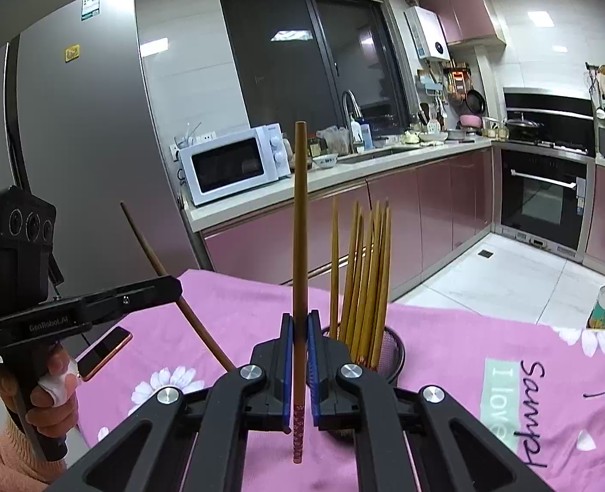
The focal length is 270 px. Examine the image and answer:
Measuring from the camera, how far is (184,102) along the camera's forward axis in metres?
1.130

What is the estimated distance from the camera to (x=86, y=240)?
588 mm

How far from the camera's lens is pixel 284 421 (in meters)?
0.062

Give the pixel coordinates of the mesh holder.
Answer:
[394, 354]

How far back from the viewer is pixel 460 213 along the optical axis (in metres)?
1.544

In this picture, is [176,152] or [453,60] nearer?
[176,152]

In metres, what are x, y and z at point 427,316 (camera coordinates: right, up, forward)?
(0.169, -0.094, 0.322)

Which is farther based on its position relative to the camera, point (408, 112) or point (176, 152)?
point (408, 112)

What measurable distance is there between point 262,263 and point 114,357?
0.659 m

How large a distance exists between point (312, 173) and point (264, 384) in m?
1.140

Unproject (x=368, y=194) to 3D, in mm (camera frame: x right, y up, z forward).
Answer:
(288, 226, 1129)

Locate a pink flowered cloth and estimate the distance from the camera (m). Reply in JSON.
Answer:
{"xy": [469, 346], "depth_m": 0.260}

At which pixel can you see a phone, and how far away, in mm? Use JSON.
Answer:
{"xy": [104, 352], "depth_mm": 376}

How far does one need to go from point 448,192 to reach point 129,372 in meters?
1.680

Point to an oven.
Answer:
(543, 194)

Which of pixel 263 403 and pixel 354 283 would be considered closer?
pixel 263 403

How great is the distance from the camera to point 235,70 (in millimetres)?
1203

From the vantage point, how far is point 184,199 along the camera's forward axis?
3.326 feet

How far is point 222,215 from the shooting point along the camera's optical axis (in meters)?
0.866

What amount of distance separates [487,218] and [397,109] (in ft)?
3.875

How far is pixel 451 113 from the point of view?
195.9 centimetres

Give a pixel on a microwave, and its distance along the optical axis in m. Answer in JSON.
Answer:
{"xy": [231, 168], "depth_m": 1.018}
